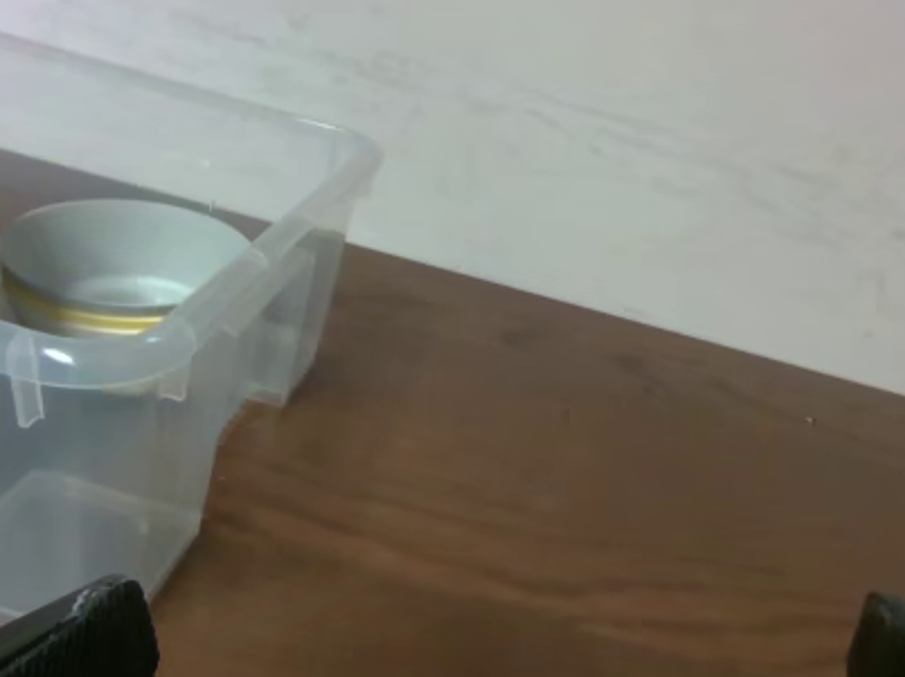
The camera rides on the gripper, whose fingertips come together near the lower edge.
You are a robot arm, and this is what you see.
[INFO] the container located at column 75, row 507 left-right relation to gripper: left
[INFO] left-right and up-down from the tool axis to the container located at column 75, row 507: left by 12.5 centimeters; down by 5.4 centimeters
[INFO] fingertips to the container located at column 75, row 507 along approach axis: 10.9 centimeters
